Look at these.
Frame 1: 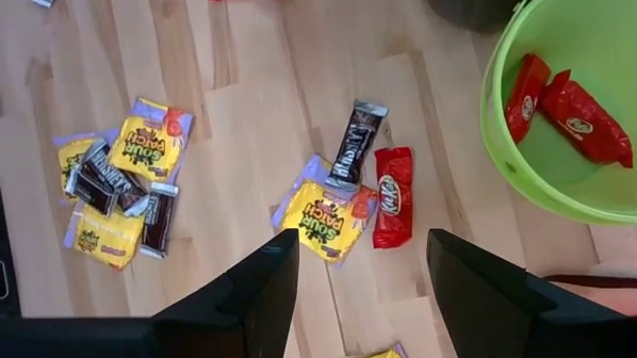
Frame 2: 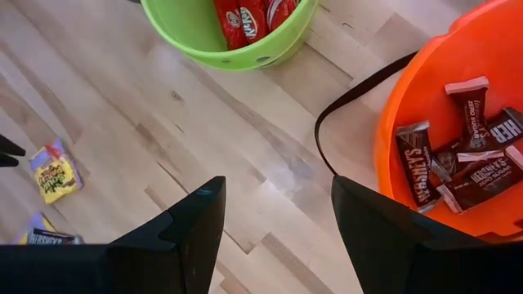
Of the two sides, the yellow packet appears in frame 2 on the left.
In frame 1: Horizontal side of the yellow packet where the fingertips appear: right
